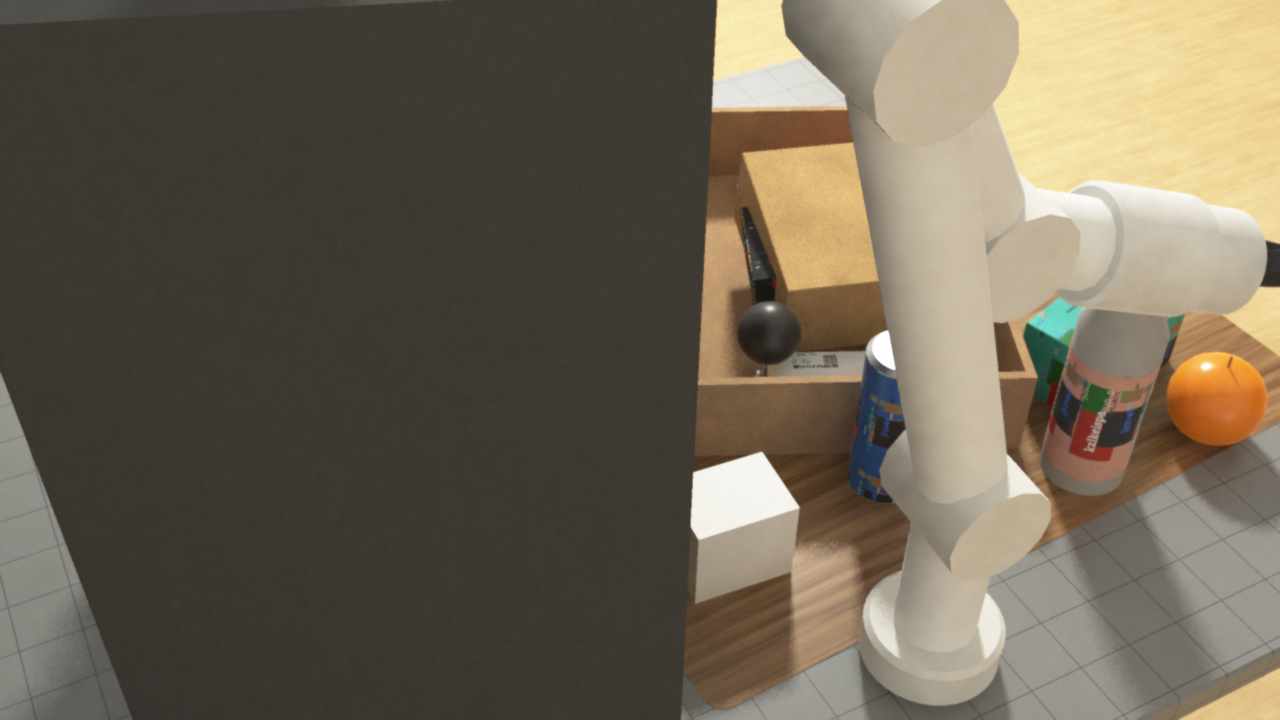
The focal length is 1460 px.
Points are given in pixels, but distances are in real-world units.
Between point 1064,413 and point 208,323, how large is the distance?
0.680m

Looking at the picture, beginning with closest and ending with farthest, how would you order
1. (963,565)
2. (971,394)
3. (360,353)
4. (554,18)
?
(554,18) < (360,353) < (971,394) < (963,565)

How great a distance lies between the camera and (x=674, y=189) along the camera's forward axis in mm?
597

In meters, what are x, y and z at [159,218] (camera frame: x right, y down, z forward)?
(-0.188, -0.055, 0.573)

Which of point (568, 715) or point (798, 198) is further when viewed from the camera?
point (798, 198)

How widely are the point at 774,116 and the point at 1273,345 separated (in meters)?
1.227

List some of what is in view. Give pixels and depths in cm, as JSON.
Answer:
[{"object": "block", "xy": [739, 527], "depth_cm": 98.9}, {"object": "ball", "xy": [769, 333], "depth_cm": 110.4}]

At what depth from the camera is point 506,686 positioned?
31.71 inches

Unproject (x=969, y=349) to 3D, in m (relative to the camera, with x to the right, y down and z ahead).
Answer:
(0.170, -0.005, 0.756)

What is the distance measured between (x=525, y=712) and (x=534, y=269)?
31.7cm

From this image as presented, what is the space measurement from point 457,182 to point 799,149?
69.4cm

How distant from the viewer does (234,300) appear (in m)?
0.605

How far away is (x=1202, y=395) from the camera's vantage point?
1109 millimetres

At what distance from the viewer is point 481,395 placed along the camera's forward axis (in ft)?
2.161

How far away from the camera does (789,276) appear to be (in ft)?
3.739

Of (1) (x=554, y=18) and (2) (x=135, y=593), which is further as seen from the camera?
(2) (x=135, y=593)

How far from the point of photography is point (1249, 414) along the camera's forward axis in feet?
3.627

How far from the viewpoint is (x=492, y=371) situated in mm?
650
